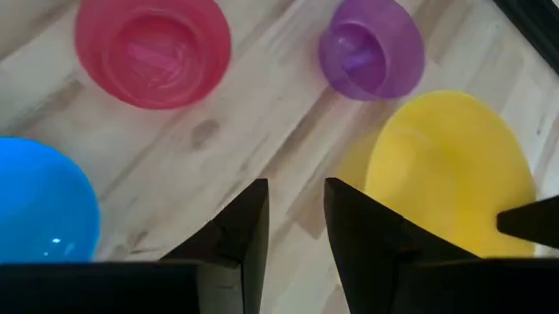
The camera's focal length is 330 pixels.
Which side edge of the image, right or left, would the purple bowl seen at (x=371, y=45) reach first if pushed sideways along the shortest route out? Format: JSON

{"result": "right"}

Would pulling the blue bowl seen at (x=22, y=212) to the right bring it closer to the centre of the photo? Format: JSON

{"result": "yes"}

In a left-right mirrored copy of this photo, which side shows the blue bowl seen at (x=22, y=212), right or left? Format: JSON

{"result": "right"}

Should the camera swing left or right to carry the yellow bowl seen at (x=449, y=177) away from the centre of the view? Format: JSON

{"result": "left"}

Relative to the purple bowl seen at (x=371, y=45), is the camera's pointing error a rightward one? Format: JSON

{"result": "no"}

